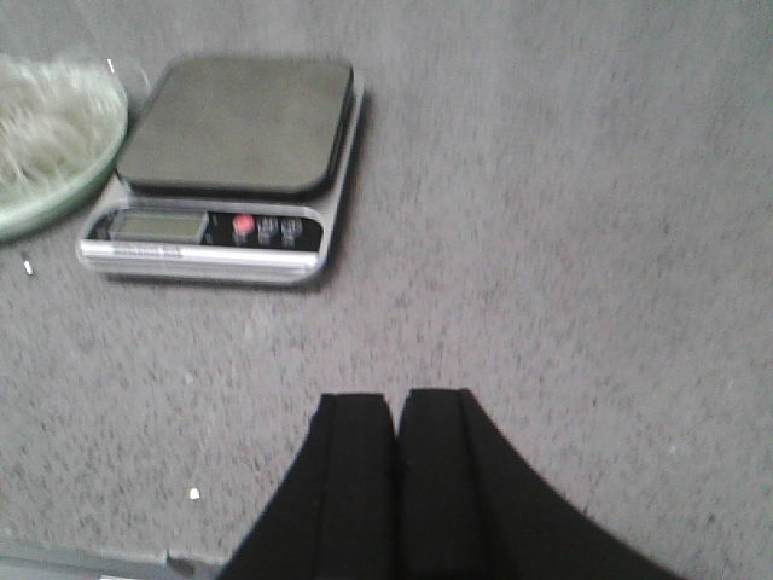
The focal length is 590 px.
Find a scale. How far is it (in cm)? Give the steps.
Position in the image: (224, 190)
Endpoints: (117, 162), (346, 175)
Span in pixels = sqrt((346 - 117)^2 + (175 - 162)^2) = 229 px
Real span: about 14.2 cm
Distance = focal length * real span / span in pixels = 590 * 14.2 / 229 = 36.6 cm
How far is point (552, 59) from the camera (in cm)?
48.4
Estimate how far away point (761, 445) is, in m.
0.283
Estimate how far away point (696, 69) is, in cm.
46.8
